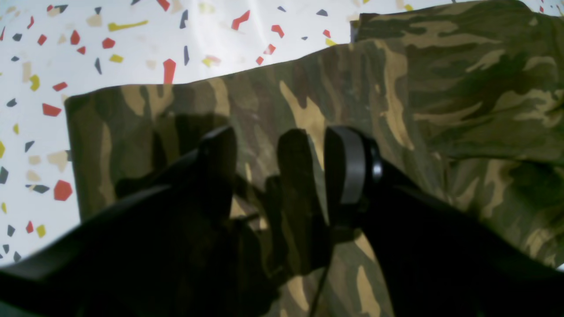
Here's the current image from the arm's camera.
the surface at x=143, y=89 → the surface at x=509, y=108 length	28.2 centimetres
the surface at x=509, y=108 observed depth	18.5 centimetres
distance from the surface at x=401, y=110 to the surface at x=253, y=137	11.7 centimetres
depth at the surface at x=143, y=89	17.8 centimetres
